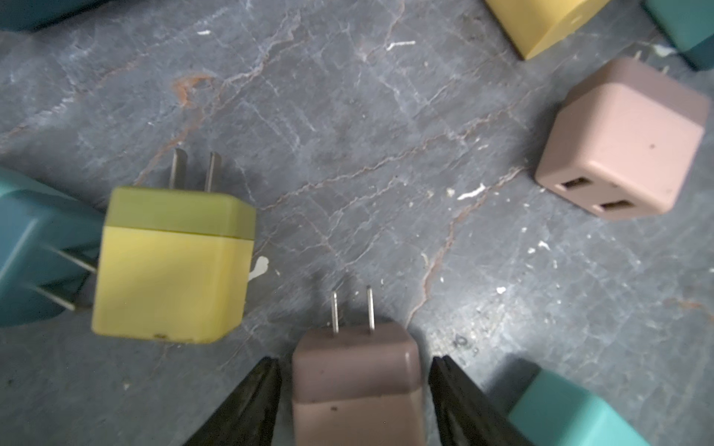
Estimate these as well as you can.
<question>In the wrist image, what vertical offset does the dusty pink cube-shaped plug at <630, 119> have from the end effector's pointing axis?</question>
<answer>7.9 cm up in the wrist view.</answer>
<question>is the dusty pink cube-shaped plug at <630, 119> on the gripper's right side
Yes or no?</question>
<answer>Yes</answer>
<question>How far past the fingertips, in the pointing direction, is the dusty pink cube-shaped plug at <630, 119>?</question>
<answer>I'd say 3.5 cm.</answer>
